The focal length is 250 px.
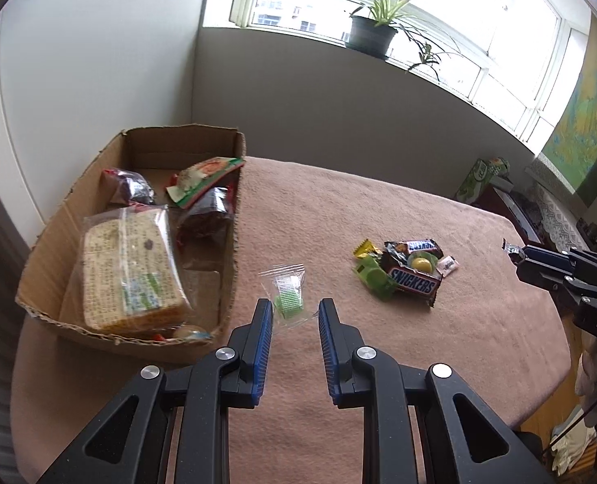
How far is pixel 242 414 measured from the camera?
142mm

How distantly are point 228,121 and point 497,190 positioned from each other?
105.2 cm

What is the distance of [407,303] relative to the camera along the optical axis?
0.242 m

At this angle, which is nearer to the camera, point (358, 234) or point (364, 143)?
point (358, 234)

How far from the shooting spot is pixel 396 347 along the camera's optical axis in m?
0.204

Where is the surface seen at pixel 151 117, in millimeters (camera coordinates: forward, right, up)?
(407, -303, 257)

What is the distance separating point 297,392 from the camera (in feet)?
0.532

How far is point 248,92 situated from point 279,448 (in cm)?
78.4

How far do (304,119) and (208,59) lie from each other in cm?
35.5

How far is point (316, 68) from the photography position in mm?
593

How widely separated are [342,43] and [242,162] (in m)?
0.684

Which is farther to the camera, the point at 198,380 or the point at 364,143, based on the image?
the point at 364,143

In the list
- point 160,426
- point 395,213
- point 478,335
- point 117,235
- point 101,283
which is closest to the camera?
point 160,426

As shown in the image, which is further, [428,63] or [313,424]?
[428,63]

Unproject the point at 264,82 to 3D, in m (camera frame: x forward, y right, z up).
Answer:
(0.616, -0.097, 0.464)

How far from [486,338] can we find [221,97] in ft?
2.717

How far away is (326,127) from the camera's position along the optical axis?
2.422 ft

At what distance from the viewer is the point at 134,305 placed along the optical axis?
13.9 centimetres

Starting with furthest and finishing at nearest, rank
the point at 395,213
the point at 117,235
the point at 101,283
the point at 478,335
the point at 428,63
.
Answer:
1. the point at 428,63
2. the point at 395,213
3. the point at 478,335
4. the point at 117,235
5. the point at 101,283

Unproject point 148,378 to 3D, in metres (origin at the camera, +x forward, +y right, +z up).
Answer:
(0.062, -0.049, -0.045)

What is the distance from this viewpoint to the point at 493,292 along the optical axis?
288 mm

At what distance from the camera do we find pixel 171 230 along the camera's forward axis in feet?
0.642

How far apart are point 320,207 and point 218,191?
0.142 m
